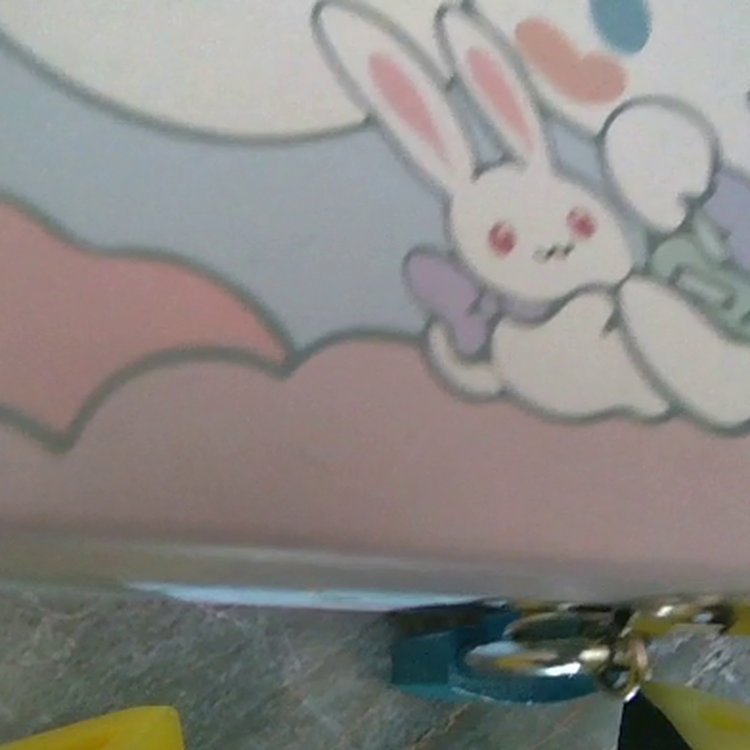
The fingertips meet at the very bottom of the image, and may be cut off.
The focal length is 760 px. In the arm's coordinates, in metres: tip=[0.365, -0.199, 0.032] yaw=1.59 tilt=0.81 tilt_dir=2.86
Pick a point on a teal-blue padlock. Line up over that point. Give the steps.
Teal-blue padlock: at (462, 657)
Where the gripper would land: (360, 718)
Gap right in the image ≈ 0.009 m
Gap up in the image ≈ 0.008 m
Image right, in the arm's axes = (cos(yaw), sin(yaw)) = (cos(1.59), sin(1.59)) = (-0.019, 1.000)
Image up, in the arm's axes = (-sin(yaw), cos(yaw)) = (-1.000, -0.019)
Move = gap right × image right + gap up × image up = 0.009 × (-0.019, 1.000) + 0.008 × (-1.000, -0.019) = (-0.008, 0.009) m
New position = tip + move = (0.365, -0.199) + (-0.008, 0.009) = (0.357, -0.190) m
Length of the move = √((-0.008)² + 0.009²) = 0.012 m
Lined up before the move (within 0.02 m)? 0.012 < 0.02, so yes
